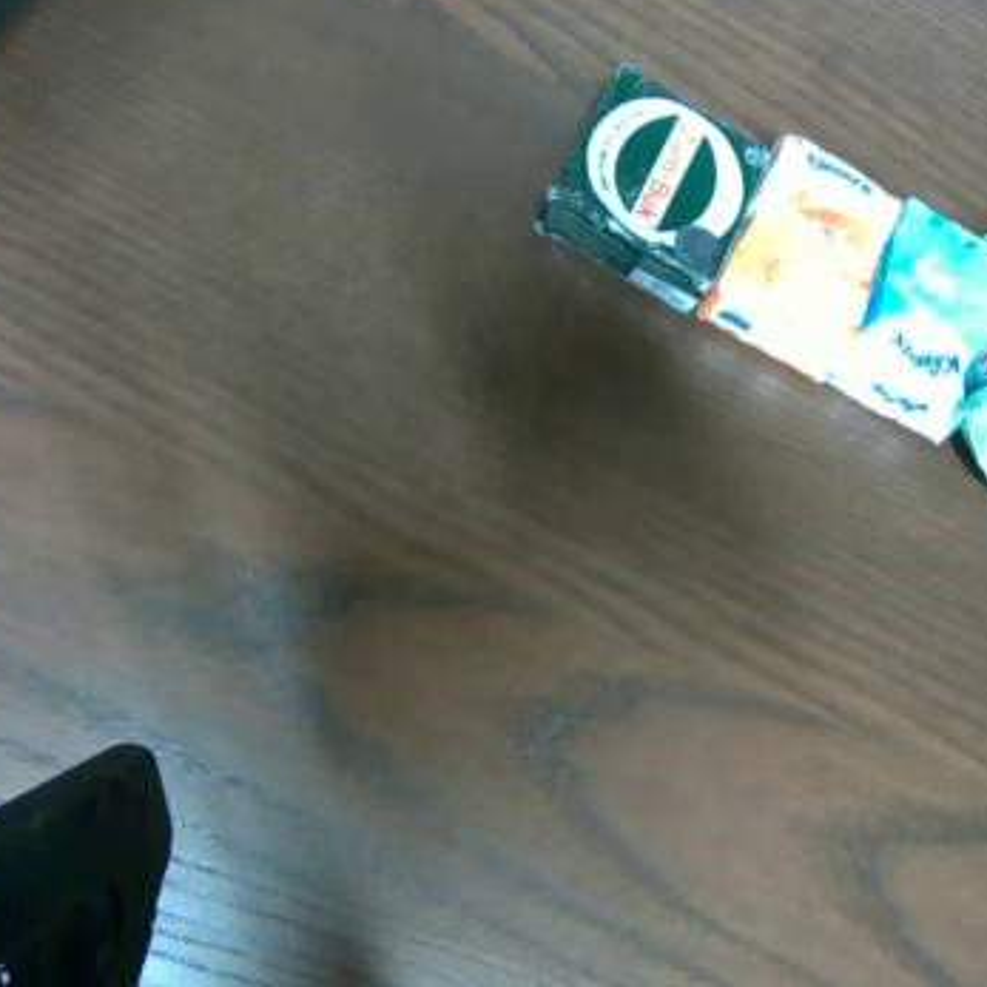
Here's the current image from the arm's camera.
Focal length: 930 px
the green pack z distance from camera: 304 mm.
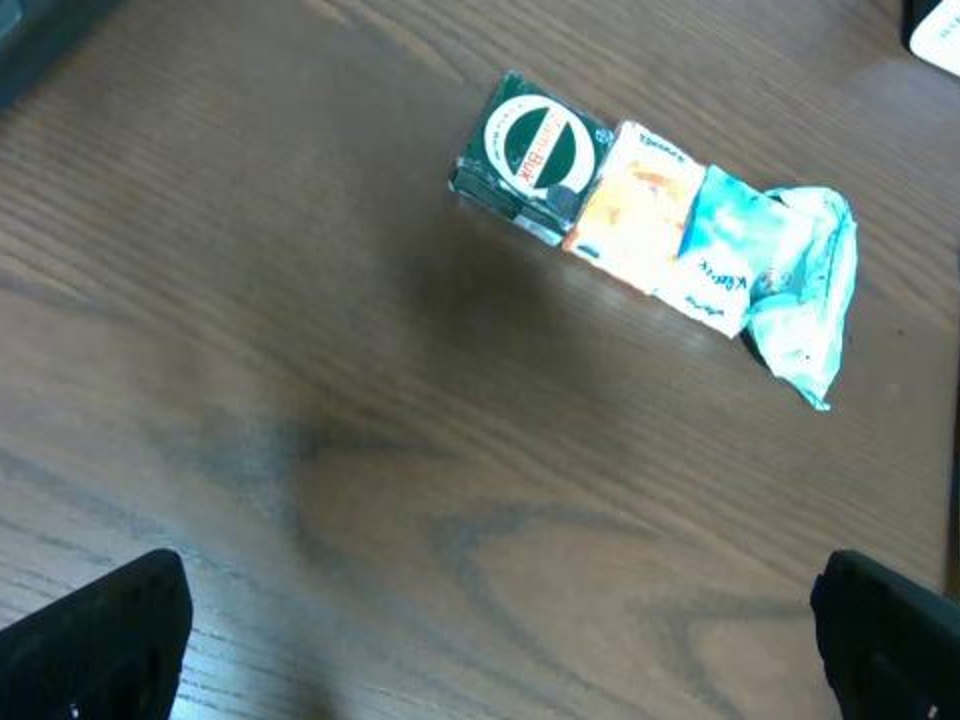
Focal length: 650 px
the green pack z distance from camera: 304 mm.
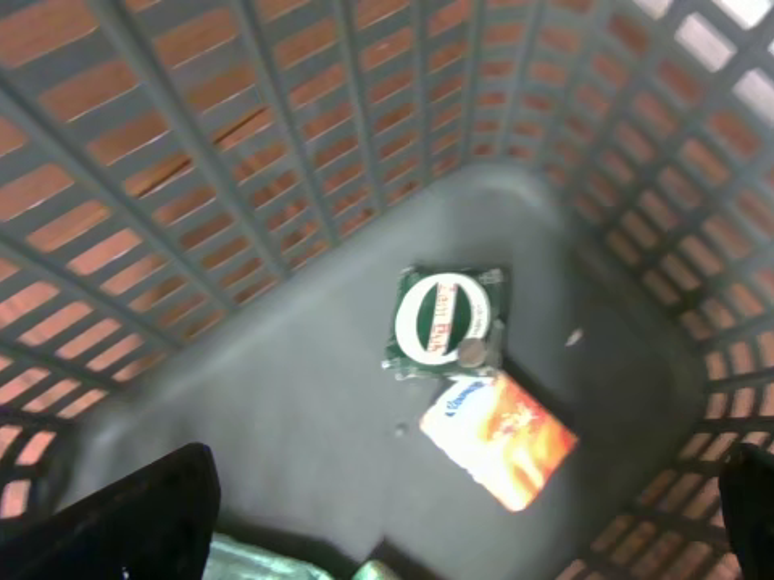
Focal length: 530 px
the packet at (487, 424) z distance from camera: 288 mm.
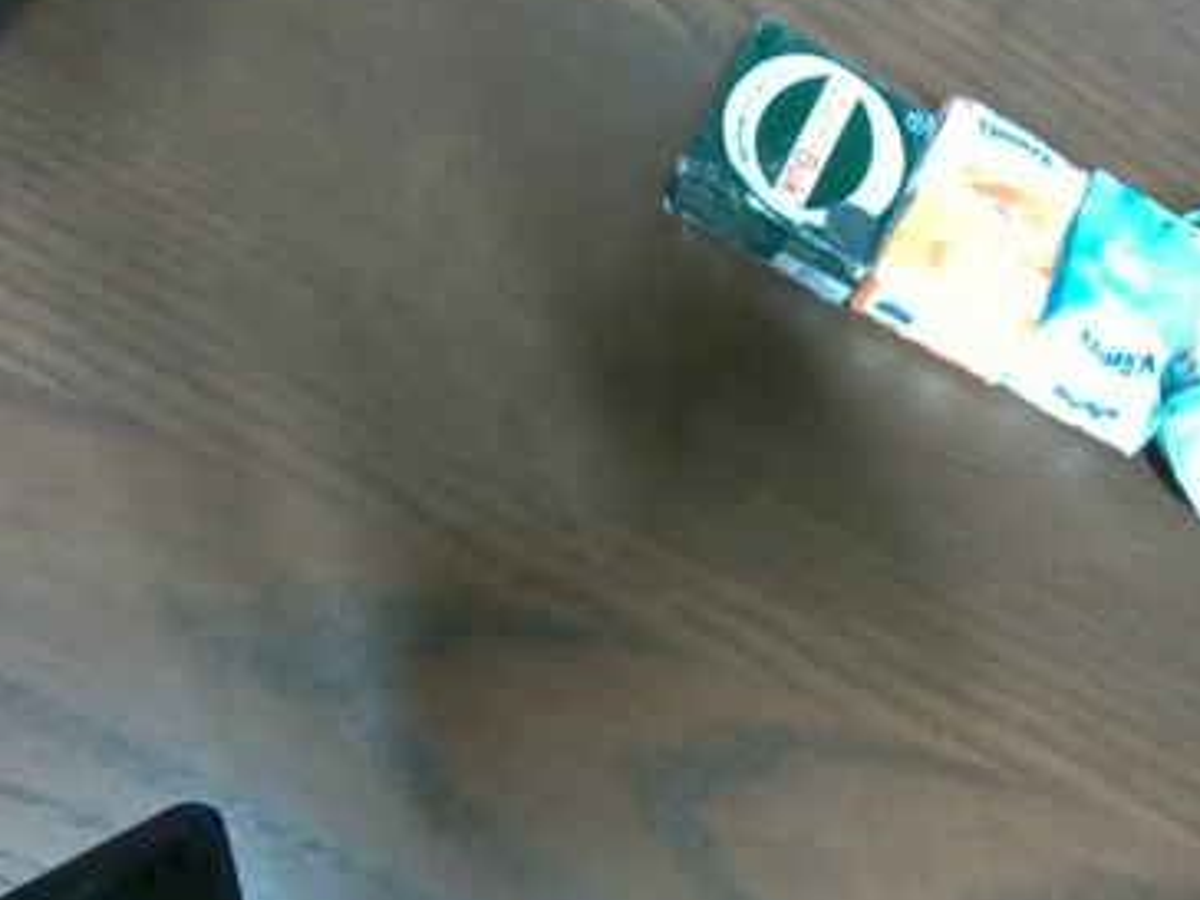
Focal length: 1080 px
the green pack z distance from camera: 304 mm.
